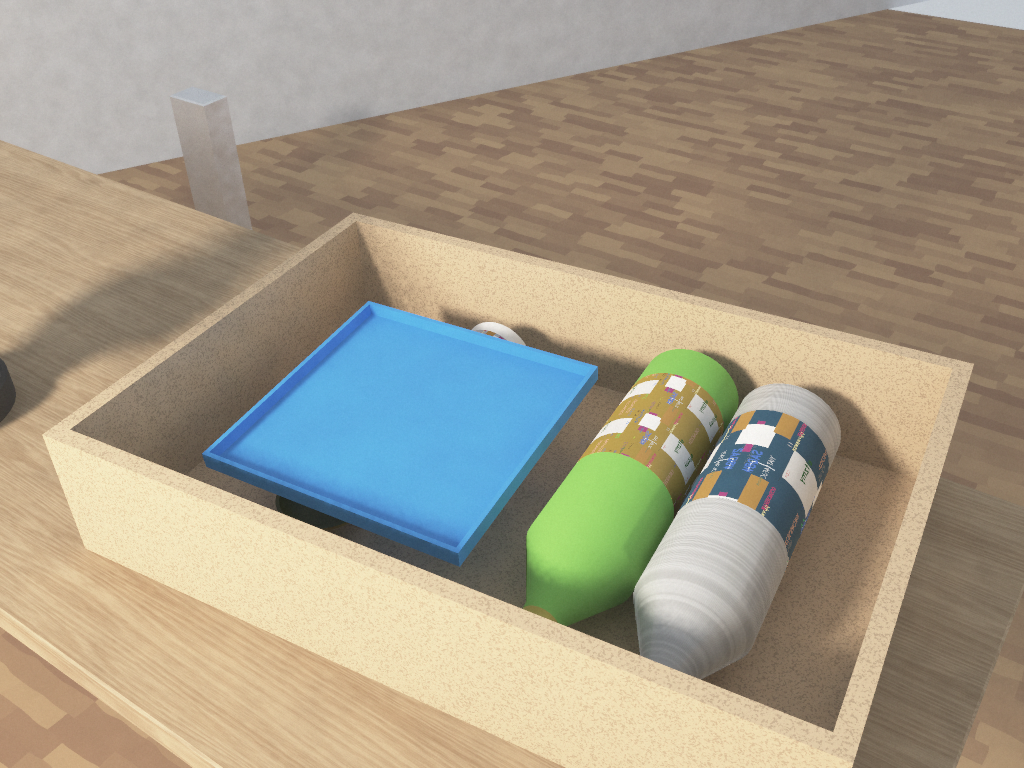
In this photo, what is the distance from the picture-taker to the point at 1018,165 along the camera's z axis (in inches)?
134.81

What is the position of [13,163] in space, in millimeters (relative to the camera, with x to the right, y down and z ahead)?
(-707, -313, 1458)

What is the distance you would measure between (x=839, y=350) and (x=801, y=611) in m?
0.221

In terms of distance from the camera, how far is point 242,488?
2.921 ft

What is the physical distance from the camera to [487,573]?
2.638 ft

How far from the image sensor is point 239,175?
277.2 cm

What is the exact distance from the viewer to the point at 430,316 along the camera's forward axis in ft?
3.469

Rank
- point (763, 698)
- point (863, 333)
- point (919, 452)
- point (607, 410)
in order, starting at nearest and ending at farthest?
point (763, 698)
point (919, 452)
point (607, 410)
point (863, 333)

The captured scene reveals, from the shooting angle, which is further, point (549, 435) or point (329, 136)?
point (329, 136)

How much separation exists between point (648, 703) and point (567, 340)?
456 millimetres

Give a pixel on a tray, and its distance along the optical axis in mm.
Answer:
(406, 428), 839 mm

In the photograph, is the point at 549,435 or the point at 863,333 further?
the point at 863,333

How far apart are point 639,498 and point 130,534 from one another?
0.389m

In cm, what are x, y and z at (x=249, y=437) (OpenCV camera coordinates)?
(-21.5, 4.4, 84.1)

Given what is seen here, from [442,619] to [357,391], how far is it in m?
0.288

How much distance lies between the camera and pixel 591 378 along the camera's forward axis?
864 millimetres

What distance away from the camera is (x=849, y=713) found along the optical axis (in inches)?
21.98

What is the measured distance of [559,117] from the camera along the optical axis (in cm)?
384.4
